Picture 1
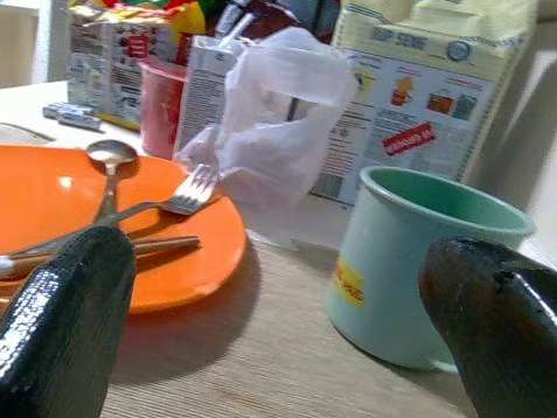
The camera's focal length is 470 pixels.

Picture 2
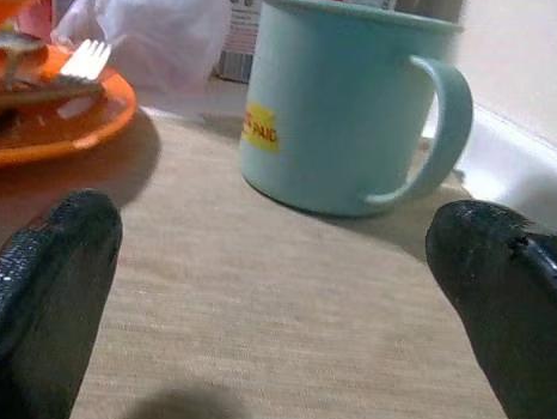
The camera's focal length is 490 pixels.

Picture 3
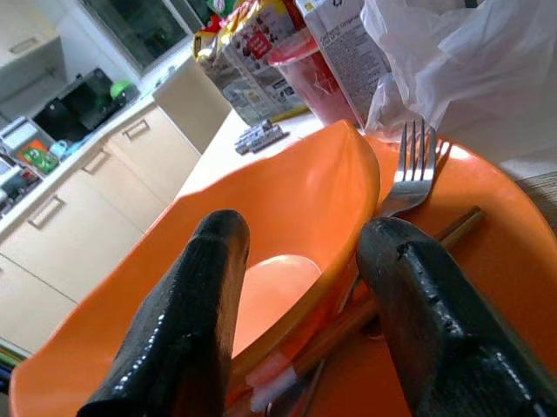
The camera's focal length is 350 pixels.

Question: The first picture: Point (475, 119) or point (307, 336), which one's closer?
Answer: Point (307, 336)

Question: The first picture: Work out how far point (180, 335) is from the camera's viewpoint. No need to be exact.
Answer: 212 millimeters

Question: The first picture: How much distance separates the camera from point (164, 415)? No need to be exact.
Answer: 167 millimeters

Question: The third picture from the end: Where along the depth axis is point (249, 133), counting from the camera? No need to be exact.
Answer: 342 millimeters

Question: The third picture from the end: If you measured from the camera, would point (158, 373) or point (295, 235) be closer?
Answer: Point (158, 373)

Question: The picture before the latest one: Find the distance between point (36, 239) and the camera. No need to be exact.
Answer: 70 millimeters

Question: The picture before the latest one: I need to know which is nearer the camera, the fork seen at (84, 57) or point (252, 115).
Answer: Point (252, 115)

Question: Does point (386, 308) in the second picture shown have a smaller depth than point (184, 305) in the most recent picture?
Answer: Nope

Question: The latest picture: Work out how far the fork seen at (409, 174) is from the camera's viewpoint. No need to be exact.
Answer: 205 millimeters

